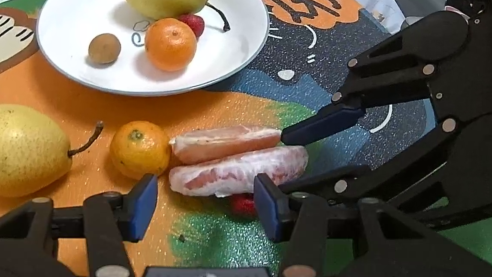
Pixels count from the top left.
To decrease the gap between the pear seen at (10, 150) and the tangerine seen at (170, 40) by moving only the pear seen at (10, 150), do I sweep it right or left in the image?
Answer:
right
In a pixel editor, which arrow, left or right, would you hold to drag a marker placed on the tangerine seen at (170, 40) over to the pear seen at (10, 150)?
Answer:
left
